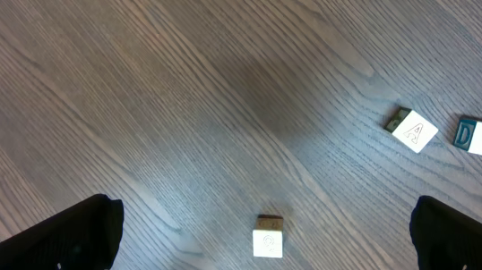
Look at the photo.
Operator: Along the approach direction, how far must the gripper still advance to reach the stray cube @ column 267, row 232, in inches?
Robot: 5.6
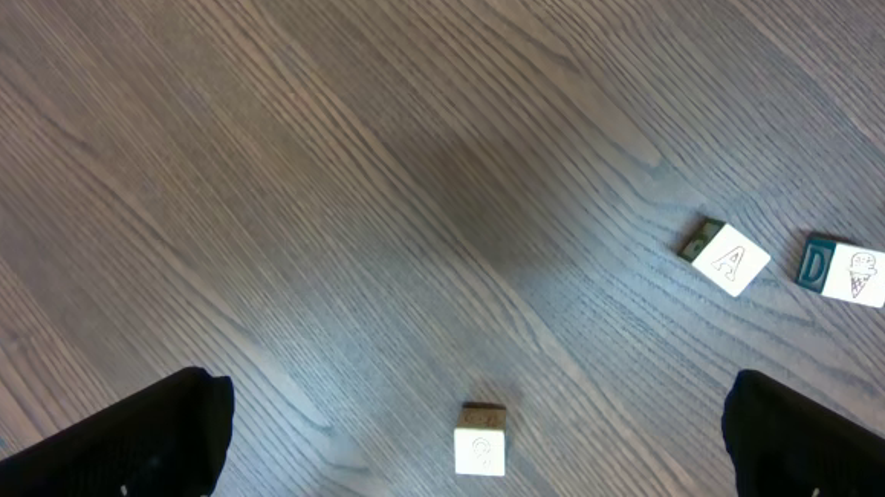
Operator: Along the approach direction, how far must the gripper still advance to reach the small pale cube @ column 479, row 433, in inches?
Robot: 5.7
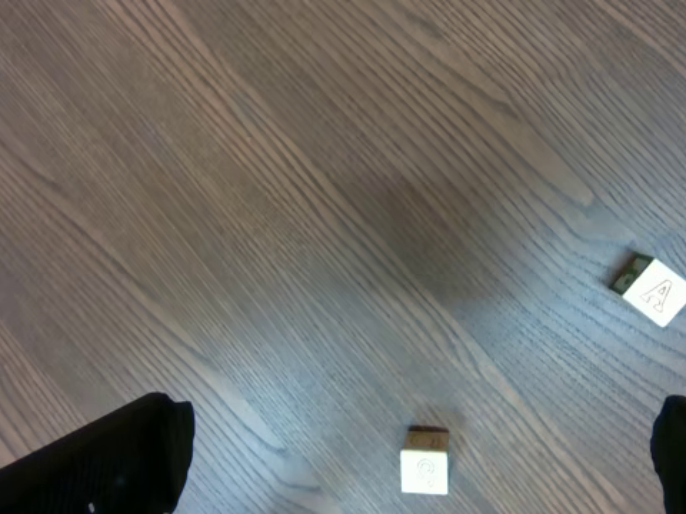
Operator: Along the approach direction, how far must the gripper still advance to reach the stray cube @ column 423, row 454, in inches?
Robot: 5.6
